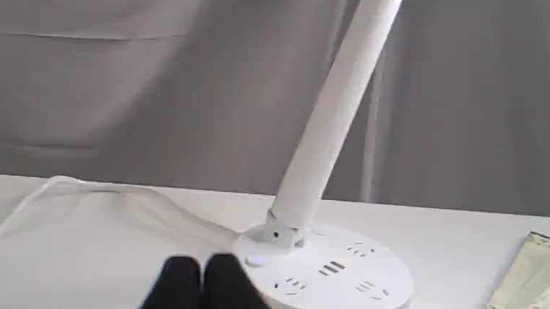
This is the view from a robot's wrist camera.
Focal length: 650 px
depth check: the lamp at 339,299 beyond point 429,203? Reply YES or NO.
NO
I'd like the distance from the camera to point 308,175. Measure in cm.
roughly 50.8 centimeters
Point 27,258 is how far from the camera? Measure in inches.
roughly 21.1 inches
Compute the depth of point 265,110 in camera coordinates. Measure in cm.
roughly 141.2 centimeters
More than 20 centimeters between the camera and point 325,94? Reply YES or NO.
YES
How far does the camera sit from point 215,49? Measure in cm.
roughly 136.8 centimeters
